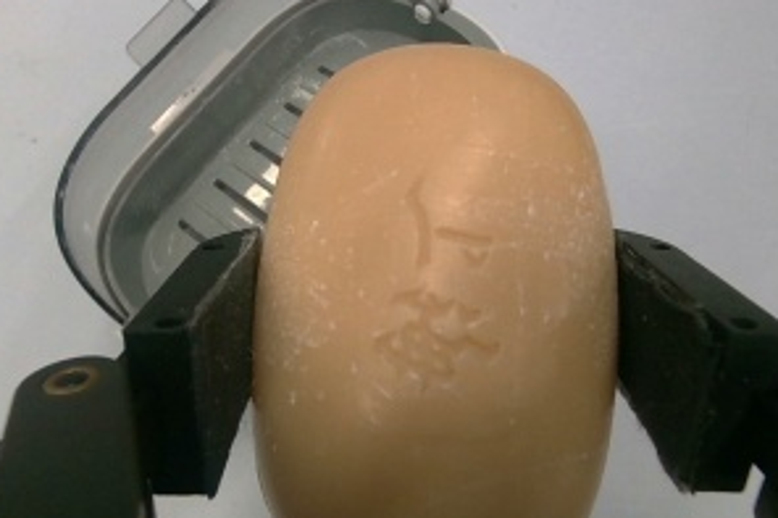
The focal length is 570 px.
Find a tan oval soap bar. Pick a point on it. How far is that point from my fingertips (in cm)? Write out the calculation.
Where the fingertips would meet: pixel (419, 259), depth ≈ 10.8 cm
Tan oval soap bar: pixel (434, 303), depth ≈ 7.4 cm
Ahead = object depth - fingertip depth = 7.4 - 10.8 = -3.4 cm
Right of the fingertips ≈ 0.1 cm
Down from the fingertips ≈ 0.7 cm
Straight-line distance = √(ahead² + right² + down²) = √((-3.4)² + 0.1² + 0.7²) = 3.5 cm
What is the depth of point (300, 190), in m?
0.085
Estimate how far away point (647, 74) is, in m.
0.211
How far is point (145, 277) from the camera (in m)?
0.161
